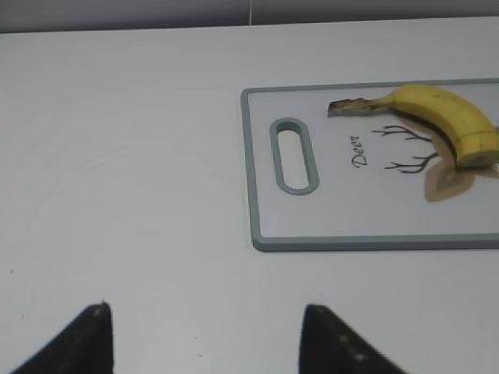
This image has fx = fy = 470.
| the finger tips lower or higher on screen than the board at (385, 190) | lower |
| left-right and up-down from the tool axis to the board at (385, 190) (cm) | right: 17.1, then down: 5.9 |
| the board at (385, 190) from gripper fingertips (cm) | 36.4 |
